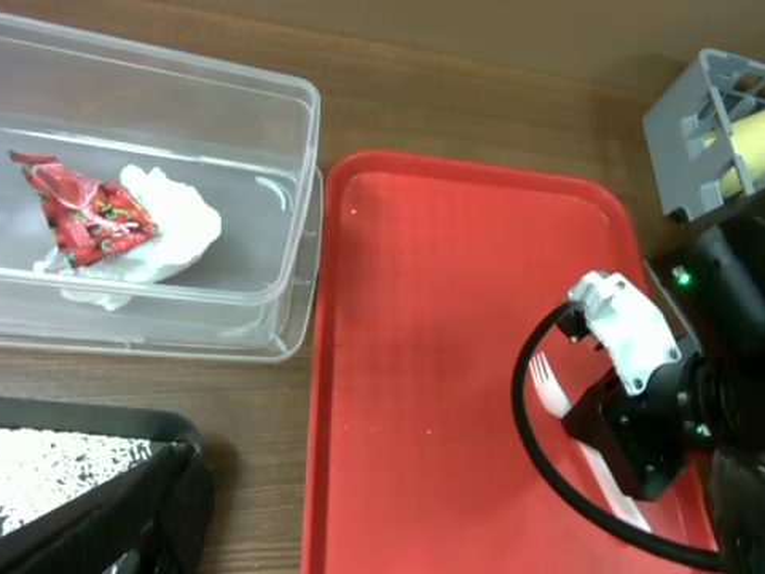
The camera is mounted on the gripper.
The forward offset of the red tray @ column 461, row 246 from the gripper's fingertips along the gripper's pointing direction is 36.5 centimetres.
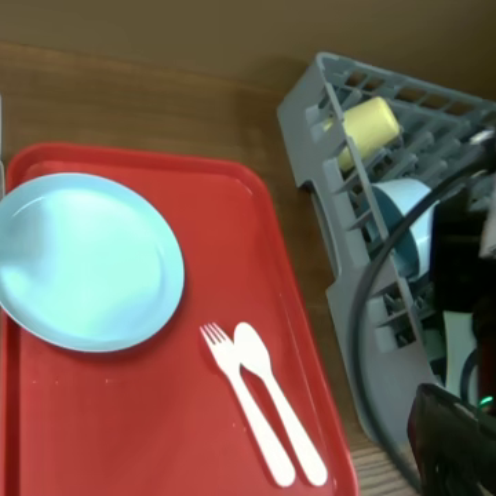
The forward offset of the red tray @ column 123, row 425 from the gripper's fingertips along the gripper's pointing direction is 19.6 centimetres.
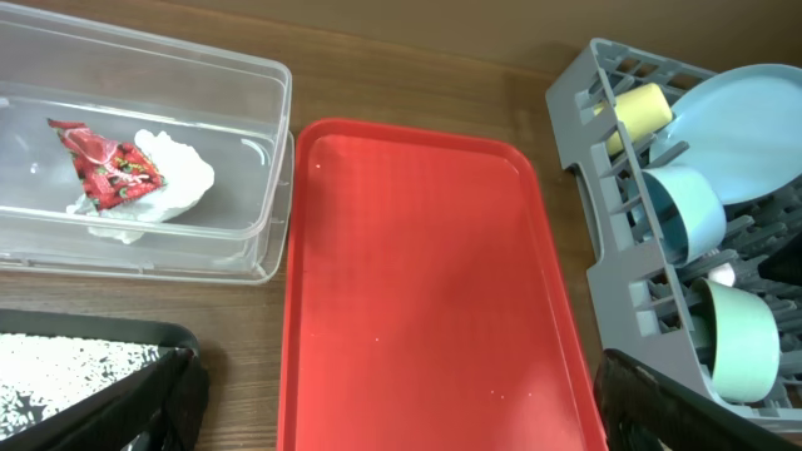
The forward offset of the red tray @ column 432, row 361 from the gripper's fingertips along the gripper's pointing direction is 21.7 centimetres.
